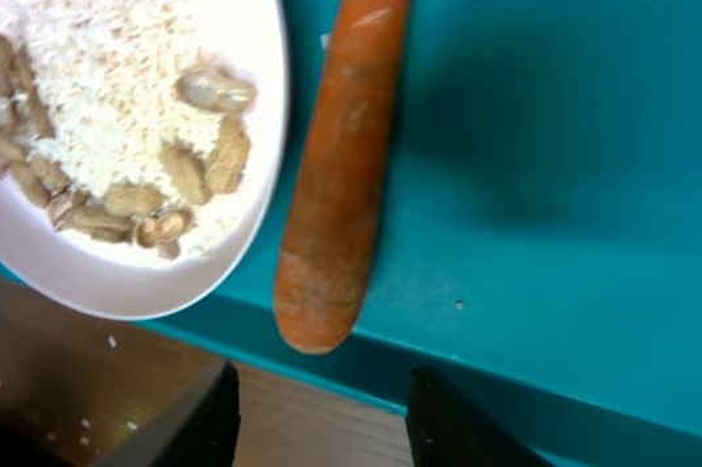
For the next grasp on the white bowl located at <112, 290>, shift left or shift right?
left

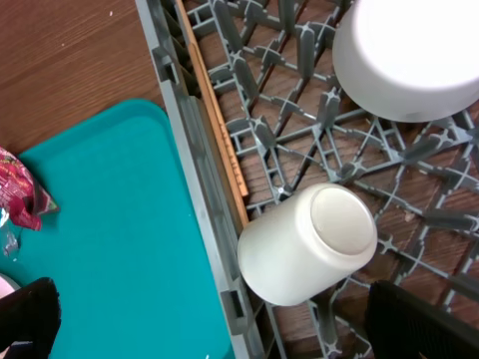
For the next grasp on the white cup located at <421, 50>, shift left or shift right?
right

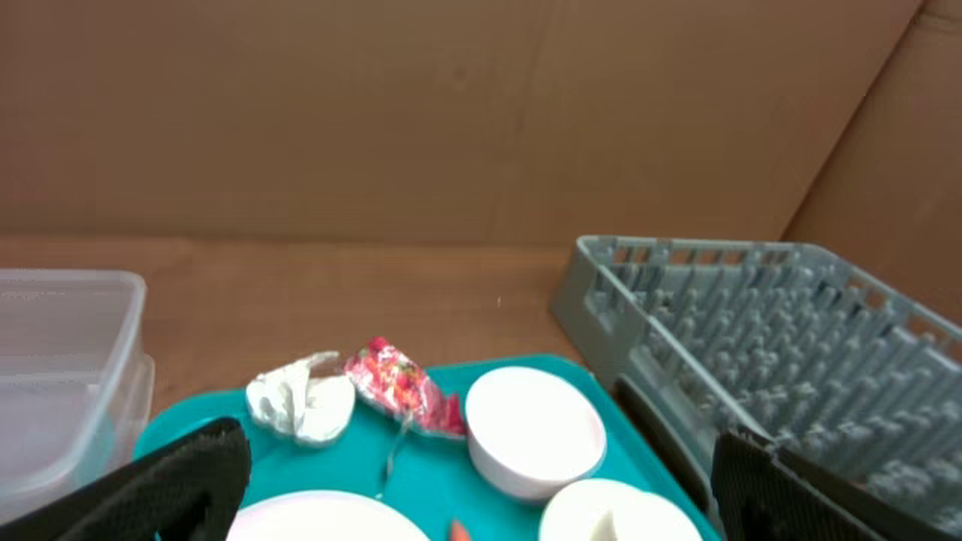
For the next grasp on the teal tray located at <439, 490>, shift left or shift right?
left

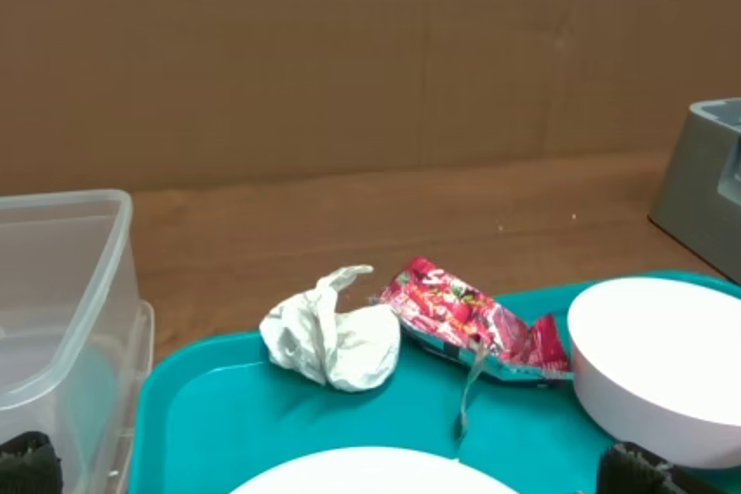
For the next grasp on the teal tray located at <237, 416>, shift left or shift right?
left

